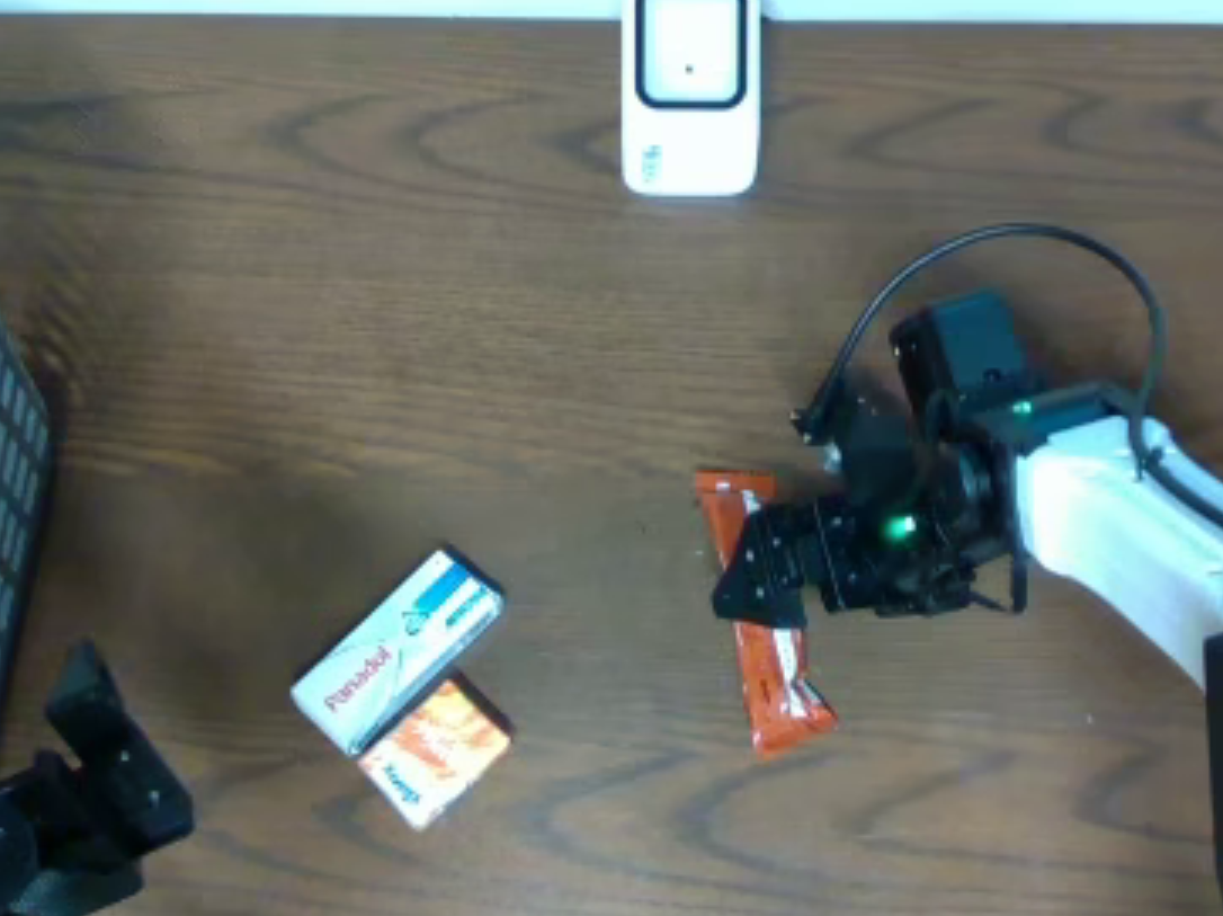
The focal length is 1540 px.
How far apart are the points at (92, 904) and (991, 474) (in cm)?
40.9
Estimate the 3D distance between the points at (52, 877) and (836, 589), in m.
0.429
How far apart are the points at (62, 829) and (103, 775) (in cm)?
2.4
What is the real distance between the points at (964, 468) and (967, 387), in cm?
7.2
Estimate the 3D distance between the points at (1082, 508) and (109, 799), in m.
0.386
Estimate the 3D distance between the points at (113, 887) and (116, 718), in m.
0.059
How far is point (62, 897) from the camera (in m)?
0.523
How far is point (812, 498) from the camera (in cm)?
82.3
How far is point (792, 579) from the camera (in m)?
0.820
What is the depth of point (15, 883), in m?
0.391
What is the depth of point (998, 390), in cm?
74.4
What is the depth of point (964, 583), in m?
0.863
